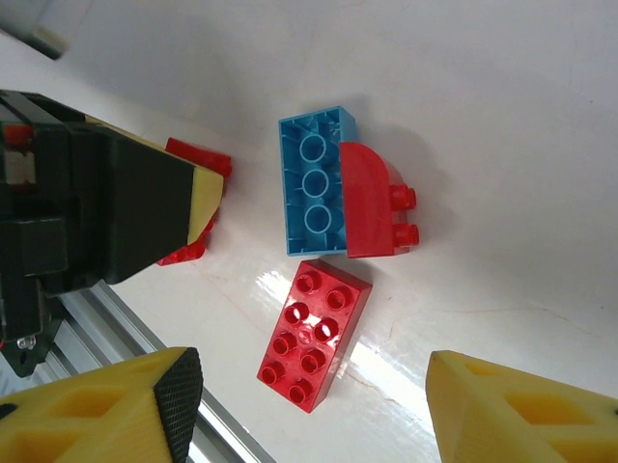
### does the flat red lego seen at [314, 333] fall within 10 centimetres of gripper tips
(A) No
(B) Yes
B

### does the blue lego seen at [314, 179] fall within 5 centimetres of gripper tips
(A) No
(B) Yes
A

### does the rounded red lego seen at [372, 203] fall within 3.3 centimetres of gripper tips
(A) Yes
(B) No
B

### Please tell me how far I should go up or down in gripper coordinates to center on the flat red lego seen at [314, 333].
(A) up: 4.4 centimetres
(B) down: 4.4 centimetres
B

